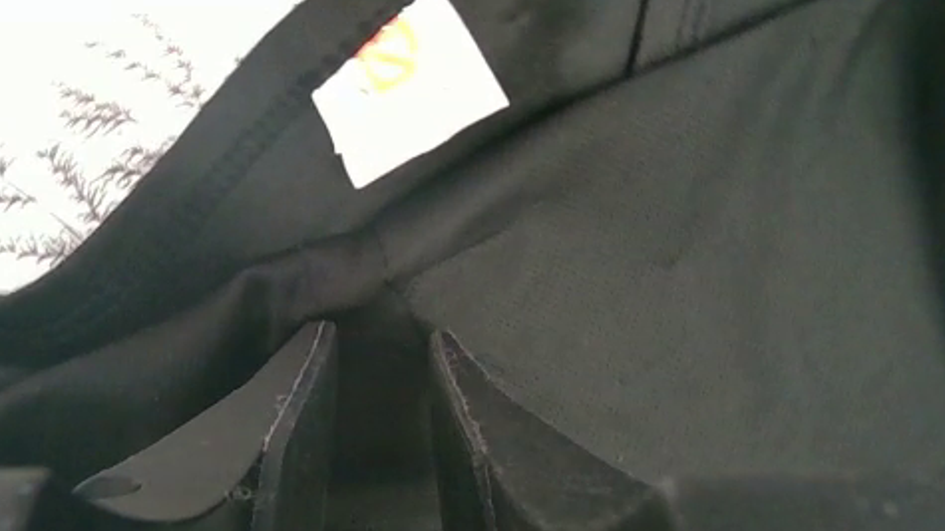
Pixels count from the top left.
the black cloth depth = 175 mm
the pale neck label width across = 33 mm
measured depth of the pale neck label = 151 mm
